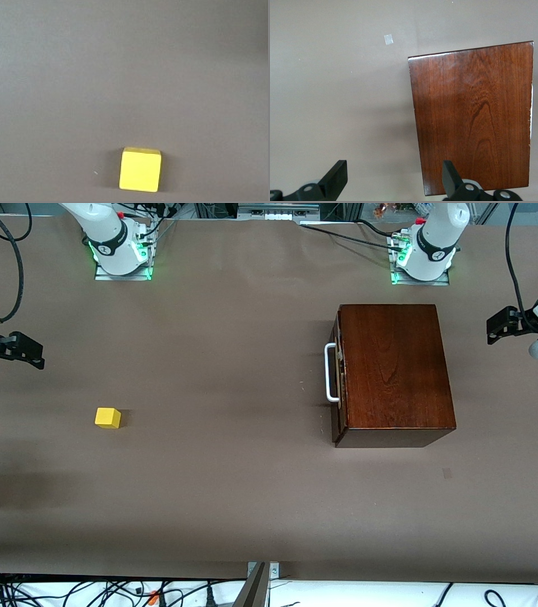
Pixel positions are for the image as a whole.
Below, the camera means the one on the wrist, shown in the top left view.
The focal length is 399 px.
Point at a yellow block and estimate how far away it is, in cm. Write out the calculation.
Pixel: (140, 170)
Edges: (119, 167), (162, 171)
Span in pixels = √((162 − 119)² + (171 − 167)²) = 43 px
Physical span ≈ 5.3 cm
Depth = focal length × physical span / span in pixels = 399 × 5.3 / 43 = 49.2 cm
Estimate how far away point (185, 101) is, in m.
0.54
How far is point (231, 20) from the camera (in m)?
0.52
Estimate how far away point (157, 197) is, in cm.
56.4
